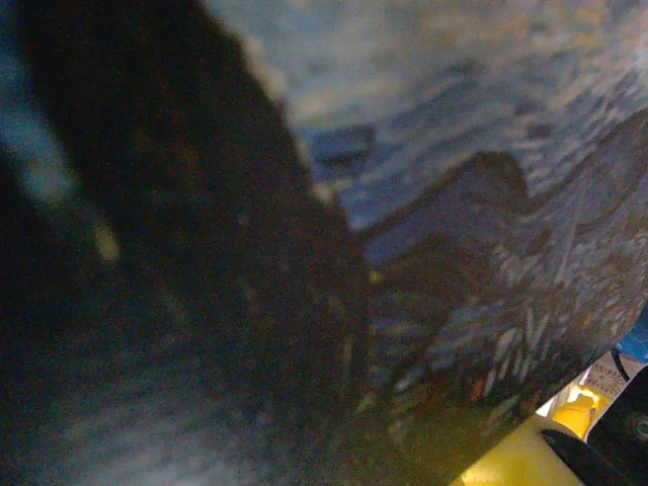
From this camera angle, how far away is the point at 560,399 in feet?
1.443

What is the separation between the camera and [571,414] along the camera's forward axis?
1.402 feet
